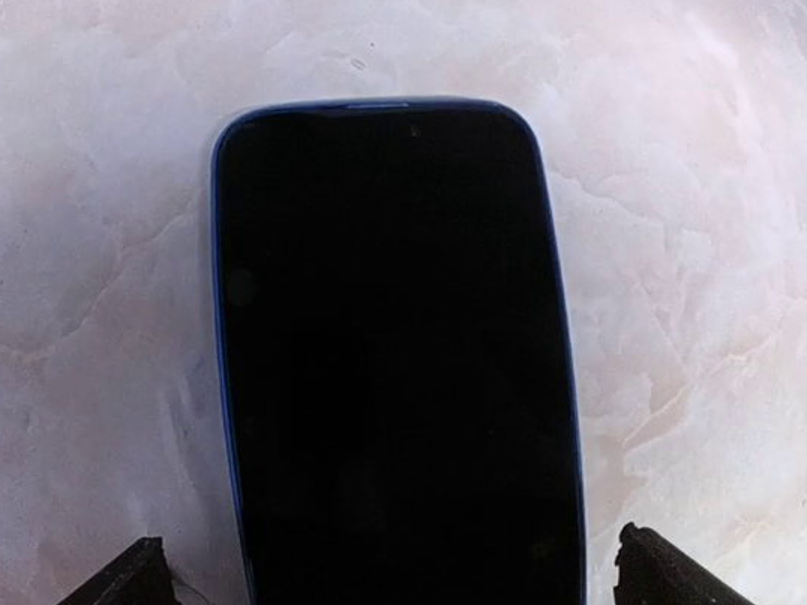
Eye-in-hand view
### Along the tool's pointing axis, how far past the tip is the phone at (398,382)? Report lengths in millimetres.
around 27 mm

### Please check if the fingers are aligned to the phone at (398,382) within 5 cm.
yes

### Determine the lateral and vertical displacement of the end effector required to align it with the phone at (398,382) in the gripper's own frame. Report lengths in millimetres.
right 1 mm and up 26 mm

